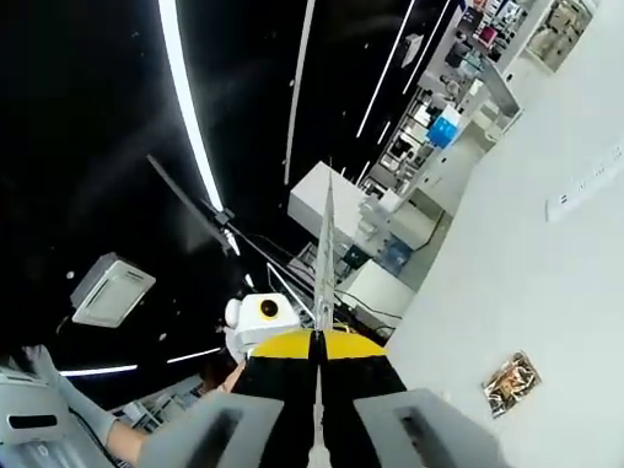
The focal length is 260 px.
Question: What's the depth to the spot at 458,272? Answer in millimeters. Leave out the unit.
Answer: 516

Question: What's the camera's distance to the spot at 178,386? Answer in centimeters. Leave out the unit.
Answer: 442.2

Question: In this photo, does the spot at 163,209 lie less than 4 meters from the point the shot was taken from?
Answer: yes

